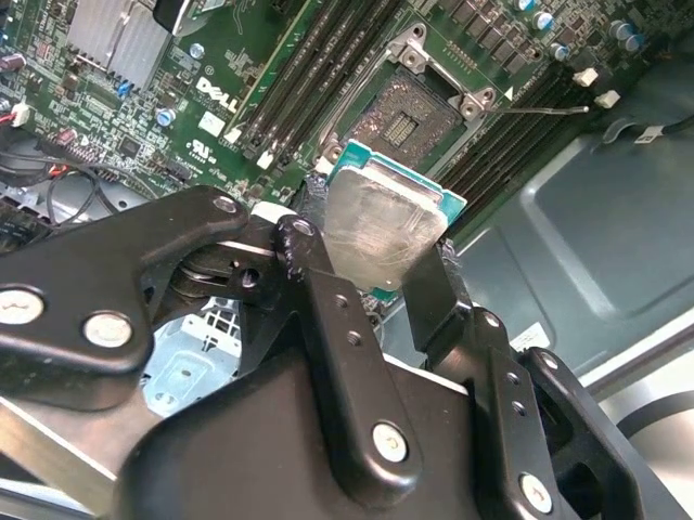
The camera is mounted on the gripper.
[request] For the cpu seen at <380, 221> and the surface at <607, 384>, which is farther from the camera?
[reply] The surface at <607, 384>
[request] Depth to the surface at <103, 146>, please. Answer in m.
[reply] Approx. 0.275 m
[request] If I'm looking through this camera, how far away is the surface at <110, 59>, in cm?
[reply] Approx. 23.7 cm
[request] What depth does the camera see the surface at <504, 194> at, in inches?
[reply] Approx. 11.5 in
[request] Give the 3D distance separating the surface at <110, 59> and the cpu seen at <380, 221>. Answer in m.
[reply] Approx. 0.196 m
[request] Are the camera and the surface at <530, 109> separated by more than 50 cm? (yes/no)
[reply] No
